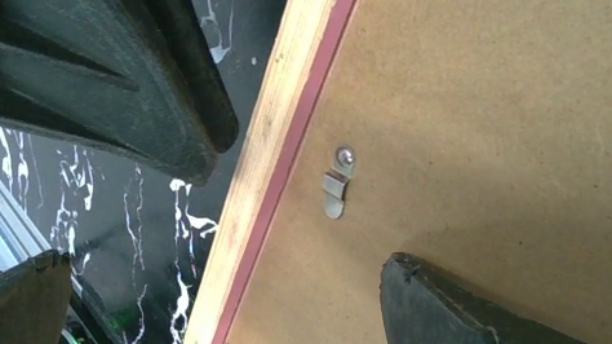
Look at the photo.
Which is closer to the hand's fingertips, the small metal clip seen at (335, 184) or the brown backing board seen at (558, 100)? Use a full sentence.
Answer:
Of the small metal clip seen at (335, 184) and the brown backing board seen at (558, 100), the fingers are closer to the small metal clip.
